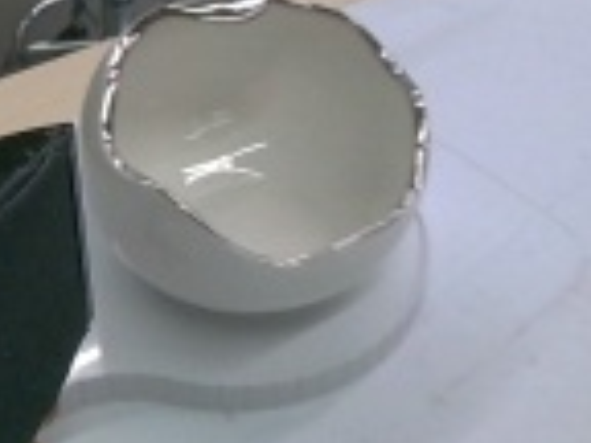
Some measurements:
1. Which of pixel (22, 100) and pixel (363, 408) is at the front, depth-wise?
Pixel (363, 408).
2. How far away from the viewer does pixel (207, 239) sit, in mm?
305 mm.
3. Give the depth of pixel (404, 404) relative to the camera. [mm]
357 mm.
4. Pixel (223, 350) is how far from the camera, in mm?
354 mm.
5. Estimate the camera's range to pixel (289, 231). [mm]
380 mm.
